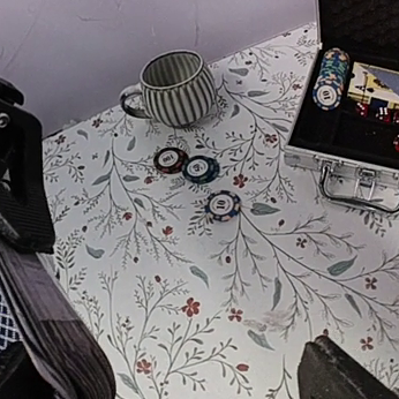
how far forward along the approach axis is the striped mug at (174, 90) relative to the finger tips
16.4 inches.
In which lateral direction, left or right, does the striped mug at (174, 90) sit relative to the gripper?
Right.
